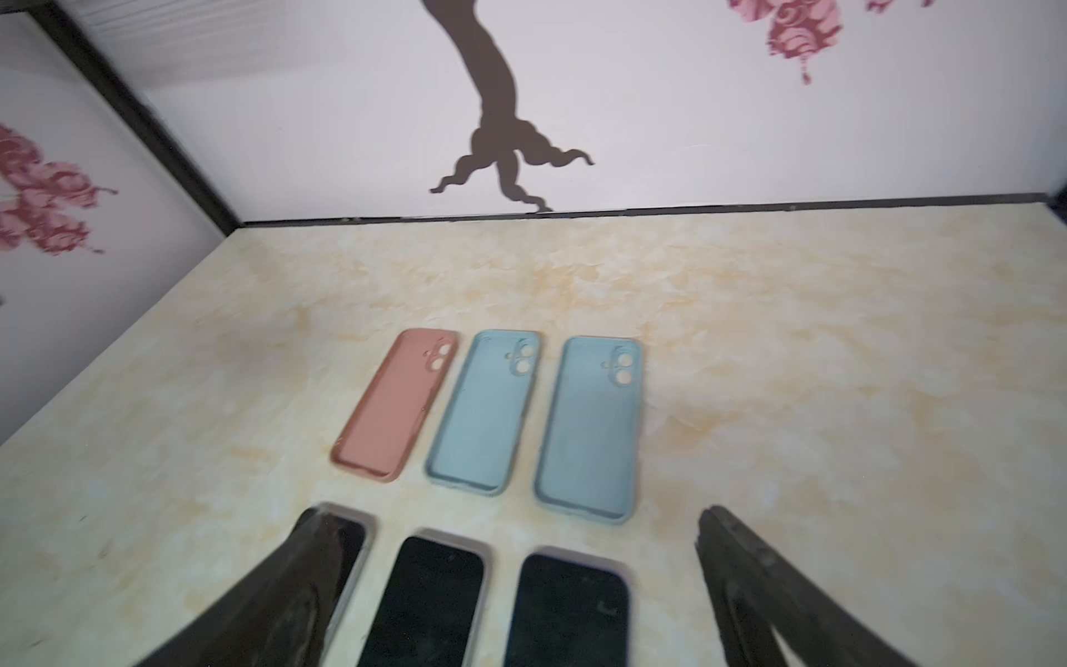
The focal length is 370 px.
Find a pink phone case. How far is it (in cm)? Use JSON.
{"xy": [372, 448], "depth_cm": 34.5}
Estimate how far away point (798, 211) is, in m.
0.42
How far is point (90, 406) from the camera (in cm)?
46.8
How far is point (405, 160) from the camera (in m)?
0.57
